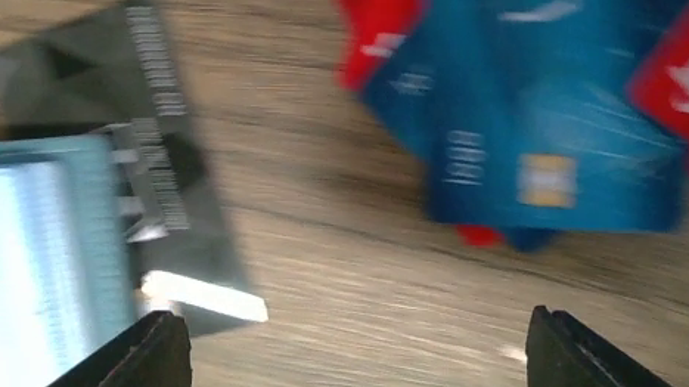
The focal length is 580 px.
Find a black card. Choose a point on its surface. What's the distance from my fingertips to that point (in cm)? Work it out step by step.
Where the fingertips would meet: at (357, 346), depth: about 9.5 cm
Black card: at (96, 73), depth: about 14.3 cm
Ahead = object depth - fingertip depth = 14.3 - 9.5 = 4.8 cm
Right of the fingertips: about -6.4 cm
Down from the fingertips: about -5.1 cm
Distance = sqrt(ahead^2 + right^2 + down^2) = sqrt(4.8^2 + (-6.4)^2 + (-5.1)^2) = 9.5 cm
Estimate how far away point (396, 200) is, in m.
0.132
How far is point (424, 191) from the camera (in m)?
0.130
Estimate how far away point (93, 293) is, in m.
0.144
